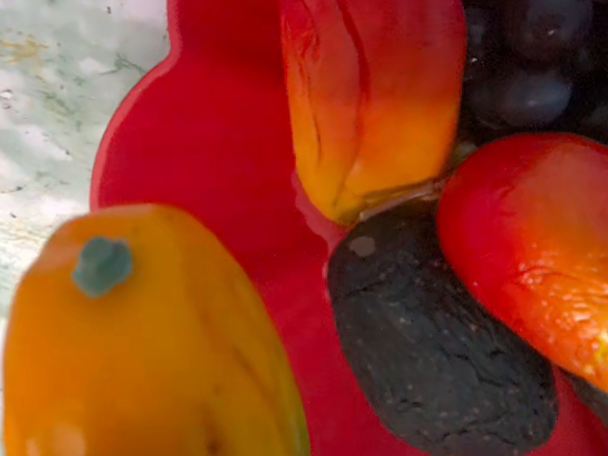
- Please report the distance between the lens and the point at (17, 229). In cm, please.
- 23.4 centimetres
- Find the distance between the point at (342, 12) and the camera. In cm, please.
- 15.7 centimetres
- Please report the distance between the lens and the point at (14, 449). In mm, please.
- 67 millimetres
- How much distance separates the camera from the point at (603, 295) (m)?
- 0.156 metres
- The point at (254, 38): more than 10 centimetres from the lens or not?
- Yes
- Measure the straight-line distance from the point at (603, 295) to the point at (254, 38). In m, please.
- 0.108 metres
